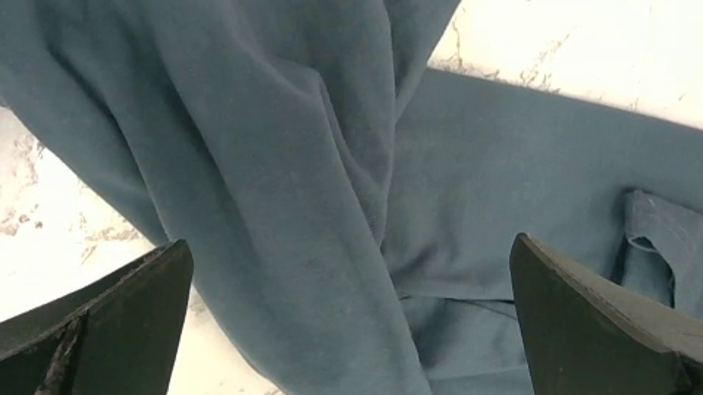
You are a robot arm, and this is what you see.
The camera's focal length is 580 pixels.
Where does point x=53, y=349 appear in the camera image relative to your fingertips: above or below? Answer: Below
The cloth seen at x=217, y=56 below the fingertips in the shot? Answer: No
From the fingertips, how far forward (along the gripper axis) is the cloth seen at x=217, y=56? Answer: 2.8 inches
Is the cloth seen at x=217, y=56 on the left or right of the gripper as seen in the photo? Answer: Left
